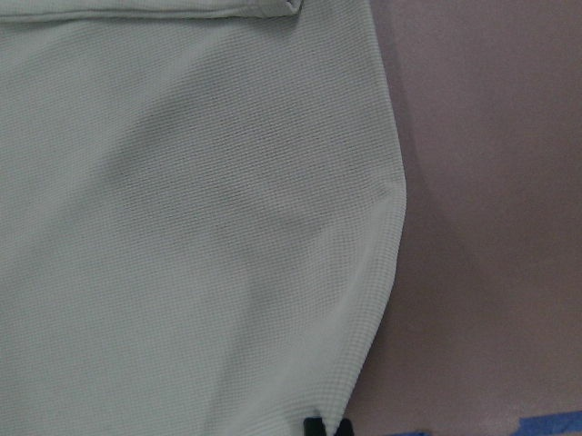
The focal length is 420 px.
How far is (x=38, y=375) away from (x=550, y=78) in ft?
1.09

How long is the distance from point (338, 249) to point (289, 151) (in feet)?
0.20

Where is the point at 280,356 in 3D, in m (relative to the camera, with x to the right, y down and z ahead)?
(-0.006, 0.076, 0.227)

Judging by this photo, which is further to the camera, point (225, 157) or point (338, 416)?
point (225, 157)

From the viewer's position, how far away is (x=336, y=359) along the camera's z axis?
17.3 centimetres

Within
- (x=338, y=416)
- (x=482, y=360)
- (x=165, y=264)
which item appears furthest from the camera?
(x=165, y=264)

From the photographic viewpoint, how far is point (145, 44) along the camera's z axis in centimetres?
25.1

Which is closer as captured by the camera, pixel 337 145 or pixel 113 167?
pixel 337 145

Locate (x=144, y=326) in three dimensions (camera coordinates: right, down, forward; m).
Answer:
(-0.085, 0.063, 0.243)

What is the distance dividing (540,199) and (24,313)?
0.987 ft

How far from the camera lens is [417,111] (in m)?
0.23

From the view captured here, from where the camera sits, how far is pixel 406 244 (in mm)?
224

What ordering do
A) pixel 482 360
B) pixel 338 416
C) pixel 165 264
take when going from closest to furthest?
pixel 338 416
pixel 482 360
pixel 165 264

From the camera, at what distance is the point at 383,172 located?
225mm

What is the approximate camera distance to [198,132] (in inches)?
9.52

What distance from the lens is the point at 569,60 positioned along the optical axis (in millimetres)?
215

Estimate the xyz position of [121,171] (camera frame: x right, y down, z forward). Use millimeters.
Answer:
(-101, -27, 249)

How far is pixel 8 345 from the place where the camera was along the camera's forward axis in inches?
10.08

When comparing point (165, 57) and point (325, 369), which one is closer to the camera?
point (325, 369)

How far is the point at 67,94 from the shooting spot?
258 millimetres

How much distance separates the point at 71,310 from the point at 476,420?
0.23m

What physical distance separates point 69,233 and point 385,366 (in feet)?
0.65

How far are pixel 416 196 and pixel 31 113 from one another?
9.36 inches
